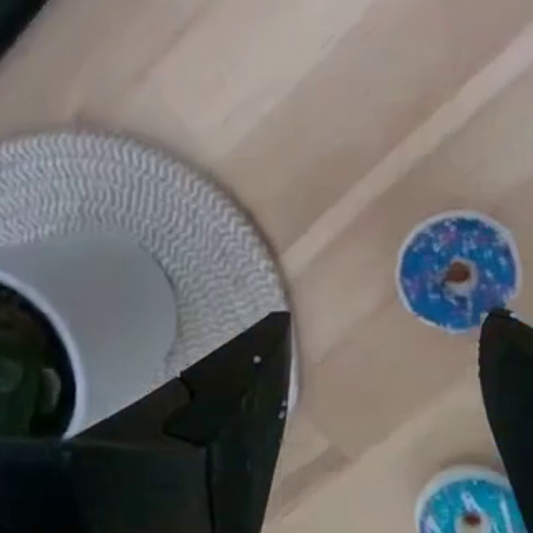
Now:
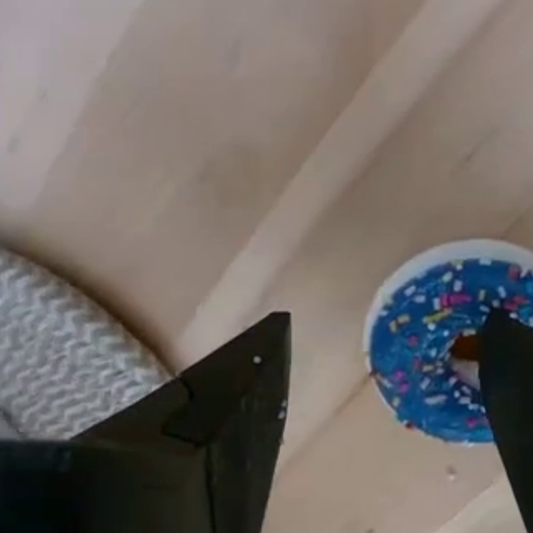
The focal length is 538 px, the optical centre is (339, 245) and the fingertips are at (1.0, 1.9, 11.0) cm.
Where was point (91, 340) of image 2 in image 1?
[240, 237]
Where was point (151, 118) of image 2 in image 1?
[306, 121]
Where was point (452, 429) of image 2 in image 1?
[442, 317]
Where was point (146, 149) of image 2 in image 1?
[299, 137]
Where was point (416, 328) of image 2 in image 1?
[428, 251]
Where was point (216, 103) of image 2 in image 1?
[344, 120]
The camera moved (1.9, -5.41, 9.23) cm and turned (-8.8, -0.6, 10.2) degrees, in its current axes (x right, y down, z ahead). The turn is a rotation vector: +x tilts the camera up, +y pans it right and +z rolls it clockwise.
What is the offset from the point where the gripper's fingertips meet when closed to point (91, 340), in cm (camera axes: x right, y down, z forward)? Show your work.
Match in image 1: (240, 237)
Lens distortion: small
Corrected for the turn = (240, 237) rotated by (8.8, 0.6, -10.2) degrees = (237, 172)
Parallax in y = 172 − 340 = -168 px
Pixels from centre = 172 − 245 = -73 px
Depth = (focal length × move down − pixels from centre × move ahead) / parallax = (538 × (-5.41) − (-73) × 9.23) / (-168) = (-2910.58 − (-673.79)) / (-168) = -2236.79 / (-168) = 13.3 cm
Right of the camera = (x − centre x) × depth / focal length = (91 − 339) × 13.3 / 538 = -6.1 cm
Down from the camera = (y − centre y) × depth / focal length = (340 − 245) × 13.3 / 538 = 2.3 cm
From the fingertips = (right, down, depth) − fingertips = (-6.1, 2.3, 13.3) − (1.0, 1.9, 11.0) = (-7.1, 0.4, 2.3) cm
Between the fingers? no
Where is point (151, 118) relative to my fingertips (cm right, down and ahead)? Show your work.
Match in image 1: (306, 121)
Lens distortion: small
Corrected for the turn = (306, 121) rotated by (8.8, 0.6, -10.2) degrees = (280, 39)
Parallax in x = 280 − 151 = 129 px
Pixels from centre = 280 − 339 = -59 px
Depth = (focal length × move right − pixels from centre × move ahead) / parallax = (538 × 1.9 − (-59) × 9.23) / 129 = (1022.2 − (-544.57)) / 129 = 1566.77 / 129 = 12.1 cm
Right of the camera = (x − centre x) × depth / focal length = (151 − 339) × 12.1 / 538 = -4.2 cm
Down from the camera = (y − centre y) × depth / focal length = (118 − 245) × 12.1 / 538 = -2.9 cm
From the fingertips = (right, down, depth) − fingertips = (-4.2, -2.9, 12.1) − (1.0, 1.9, 11.0) = (-5.2, -4.8, 1.1) cm
Between the fingers? no
